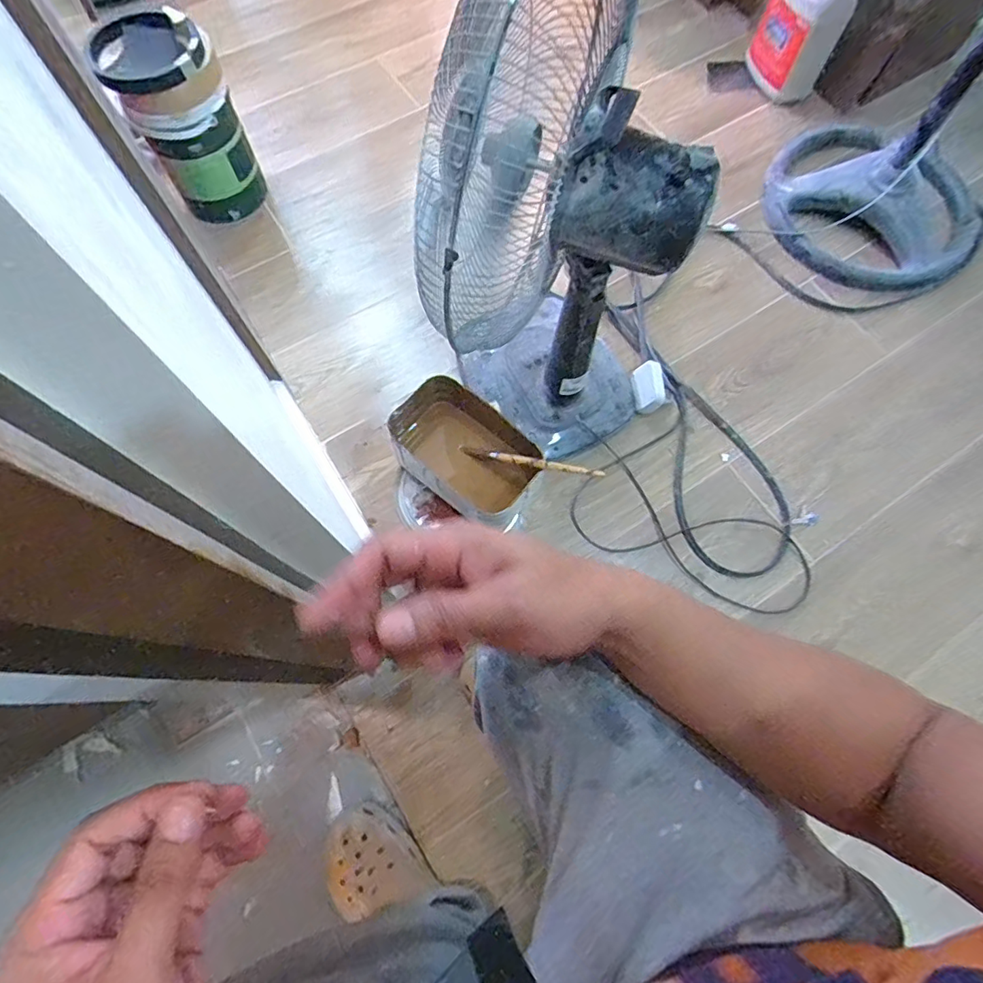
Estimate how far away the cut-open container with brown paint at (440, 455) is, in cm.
64.7
